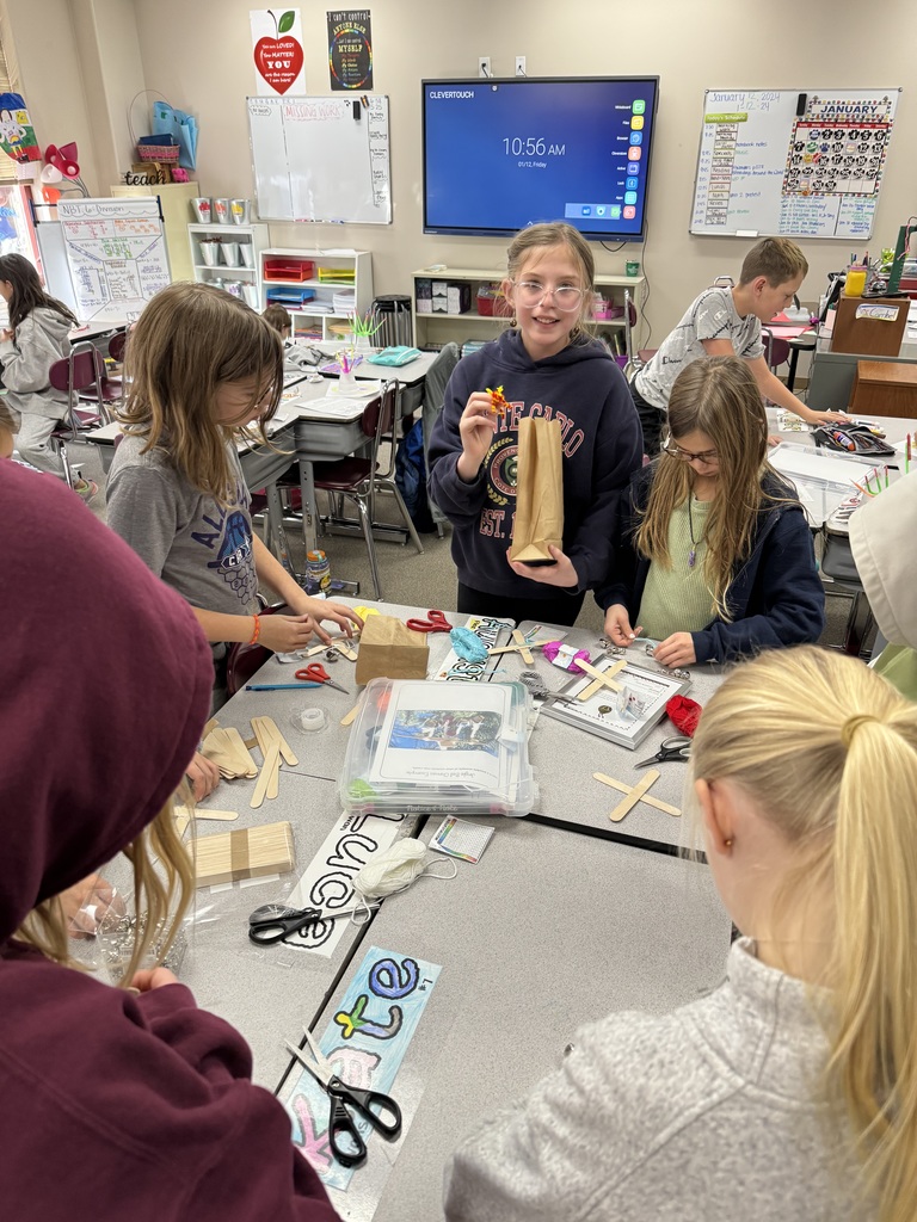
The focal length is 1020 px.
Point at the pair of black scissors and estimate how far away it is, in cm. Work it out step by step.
Pixel: (346, 1102)
Endpoints: (289, 1040), (387, 1140)
Apparent span = sqrt((387 - 289)^2 + (1140 - 1040)^2) = 140 px
True span ≈ 16.5 cm
Distance from the camera = focal length * true span / apparent span = 1020 * 16.5 / 140 = 120.2 cm
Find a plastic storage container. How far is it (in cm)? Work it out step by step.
Pixel: (441, 750)
Endpoints: (348, 754), (525, 745)
Apparent span = sqrt((525 - 348)^2 + (754 - 745)^2) = 177 px
True span ≈ 28.9 cm
Distance from the camera = focal length * true span / apparent span = 1020 * 28.9 / 177 = 166.5 cm
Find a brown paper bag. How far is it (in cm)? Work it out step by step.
Pixel: (539, 492)
Endpoints: (536, 563), (541, 418)
Apparent span = sqrt((541 - 536)^2 + (563 - 418)^2) = 145 px
True span ≈ 28.5 cm
Distance from the camera = focal length * true span / apparent span = 1020 * 28.5 / 145 = 200.5 cm
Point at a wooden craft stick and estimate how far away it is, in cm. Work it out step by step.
Pixel: (644, 798)
Endpoints: (592, 773), (679, 814)
Apparent span = sqrt((679 - 592)^2 + (814 - 773)^2) = 96 px
True span ≈ 15.3 cm
Distance from the camera = focal length * true span / apparent span = 1020 * 15.3 / 96 = 162.6 cm
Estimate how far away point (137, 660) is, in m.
0.852
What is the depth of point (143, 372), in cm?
174.5
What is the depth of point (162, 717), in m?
0.868
